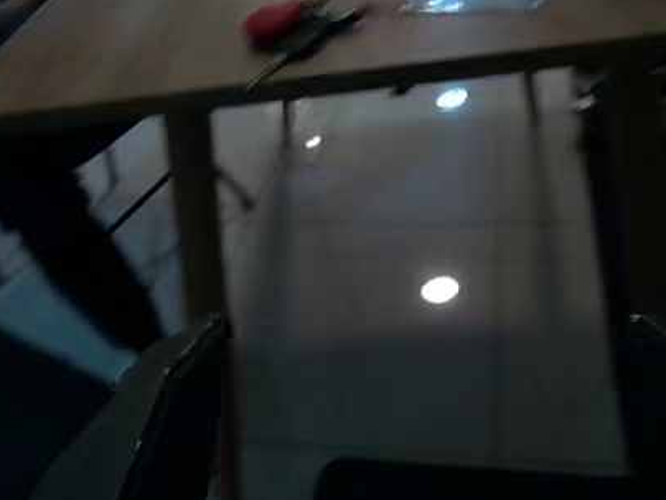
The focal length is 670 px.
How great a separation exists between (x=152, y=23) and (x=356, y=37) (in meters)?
0.201

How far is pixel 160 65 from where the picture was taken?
0.510 metres

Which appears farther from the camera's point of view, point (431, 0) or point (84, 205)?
point (84, 205)

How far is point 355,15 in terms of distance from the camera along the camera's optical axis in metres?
0.518

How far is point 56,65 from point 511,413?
827 mm

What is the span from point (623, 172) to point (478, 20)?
253 mm

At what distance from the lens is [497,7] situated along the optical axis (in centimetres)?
49.5

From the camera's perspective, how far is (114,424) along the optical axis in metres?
0.077

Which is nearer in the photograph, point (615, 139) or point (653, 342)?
point (653, 342)

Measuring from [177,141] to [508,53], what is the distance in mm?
356

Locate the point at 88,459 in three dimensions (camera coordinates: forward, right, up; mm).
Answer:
(73, -26, -22)

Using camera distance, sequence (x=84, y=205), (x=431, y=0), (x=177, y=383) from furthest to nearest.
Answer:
(x=84, y=205) → (x=431, y=0) → (x=177, y=383)

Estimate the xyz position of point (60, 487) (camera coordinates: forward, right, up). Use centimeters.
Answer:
(7.0, -2.7, -2.4)

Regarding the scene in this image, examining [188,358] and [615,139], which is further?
[615,139]

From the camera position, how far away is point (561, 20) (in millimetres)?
459

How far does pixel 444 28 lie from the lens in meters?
0.480

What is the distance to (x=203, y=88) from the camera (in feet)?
1.526

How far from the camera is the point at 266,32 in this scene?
0.499m

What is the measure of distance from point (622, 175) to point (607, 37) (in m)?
0.247

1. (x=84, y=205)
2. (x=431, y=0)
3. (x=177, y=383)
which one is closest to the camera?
(x=177, y=383)

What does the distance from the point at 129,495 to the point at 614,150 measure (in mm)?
652

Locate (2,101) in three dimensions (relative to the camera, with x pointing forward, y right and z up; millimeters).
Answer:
(501, -235, 106)

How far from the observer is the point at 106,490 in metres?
0.068
